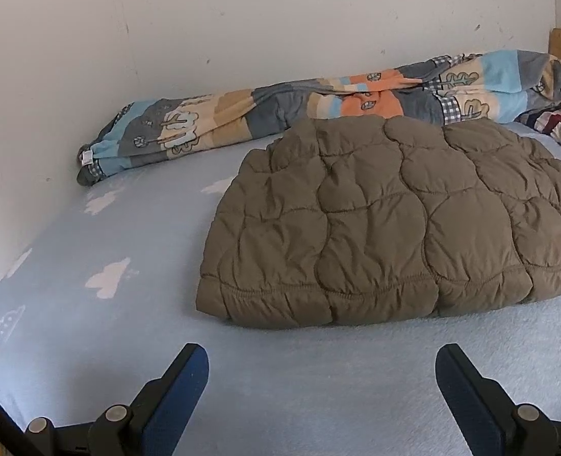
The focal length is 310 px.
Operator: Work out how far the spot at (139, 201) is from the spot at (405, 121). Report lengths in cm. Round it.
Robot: I'd say 59 cm.
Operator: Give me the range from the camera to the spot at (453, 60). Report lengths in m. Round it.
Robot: The depth is 0.79 m.
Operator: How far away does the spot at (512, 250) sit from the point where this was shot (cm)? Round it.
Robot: About 23 cm.
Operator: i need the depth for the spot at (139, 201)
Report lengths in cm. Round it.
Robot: Maybe 68 cm.
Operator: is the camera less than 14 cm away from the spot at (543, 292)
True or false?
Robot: false
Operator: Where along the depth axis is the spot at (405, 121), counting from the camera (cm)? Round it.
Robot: I'd estimate 39 cm.
